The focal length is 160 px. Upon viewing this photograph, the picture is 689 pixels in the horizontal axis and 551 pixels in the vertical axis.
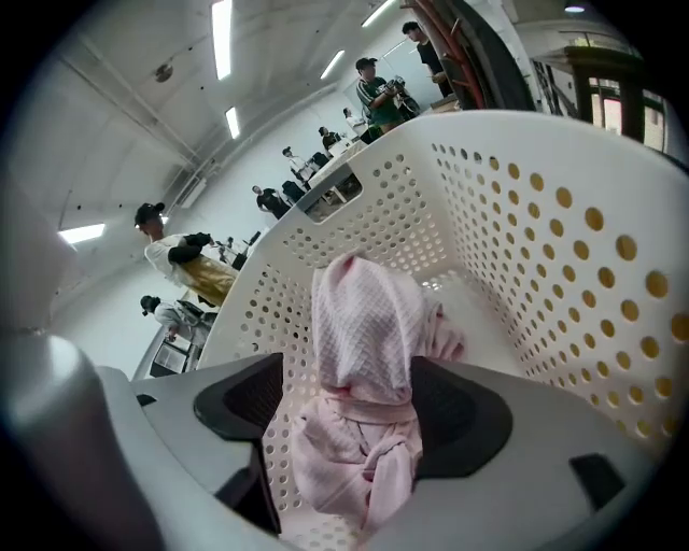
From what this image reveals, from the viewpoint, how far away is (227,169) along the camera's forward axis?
321.8 cm

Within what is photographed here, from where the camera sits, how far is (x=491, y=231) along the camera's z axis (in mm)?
101

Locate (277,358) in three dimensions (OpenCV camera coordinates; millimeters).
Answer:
(-36, 43, 77)

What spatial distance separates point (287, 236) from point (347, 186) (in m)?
3.427

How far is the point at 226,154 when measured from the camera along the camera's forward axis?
2972mm

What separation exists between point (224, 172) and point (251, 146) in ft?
3.231

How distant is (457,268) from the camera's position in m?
0.211

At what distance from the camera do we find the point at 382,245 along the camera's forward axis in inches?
8.21

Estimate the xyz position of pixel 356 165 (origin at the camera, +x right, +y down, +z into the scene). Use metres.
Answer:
(0.012, -0.117, 0.149)

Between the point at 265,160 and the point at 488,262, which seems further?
the point at 265,160

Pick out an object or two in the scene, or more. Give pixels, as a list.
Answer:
- pink waffle-knit garment (360, 322)
- basket (560, 246)

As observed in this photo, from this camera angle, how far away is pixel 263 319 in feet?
0.558

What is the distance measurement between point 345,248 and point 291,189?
15.093 feet

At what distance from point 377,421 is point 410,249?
0.200m

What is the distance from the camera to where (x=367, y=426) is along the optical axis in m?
0.114

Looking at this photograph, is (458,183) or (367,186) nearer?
(458,183)

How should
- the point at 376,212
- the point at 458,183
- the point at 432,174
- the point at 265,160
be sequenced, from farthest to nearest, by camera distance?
1. the point at 265,160
2. the point at 376,212
3. the point at 432,174
4. the point at 458,183

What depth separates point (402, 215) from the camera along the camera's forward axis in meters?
0.183
